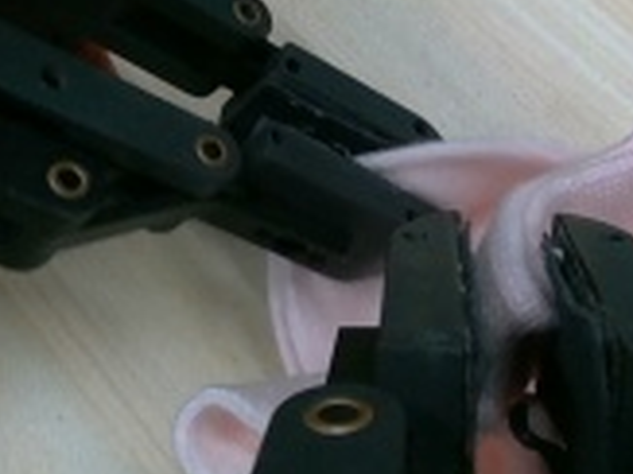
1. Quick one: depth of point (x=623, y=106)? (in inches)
The depth is 6.9 in.
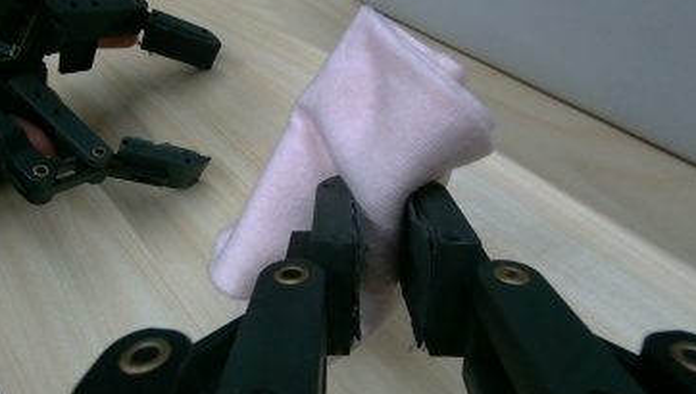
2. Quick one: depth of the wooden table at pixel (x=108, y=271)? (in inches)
The depth is 7.8 in.
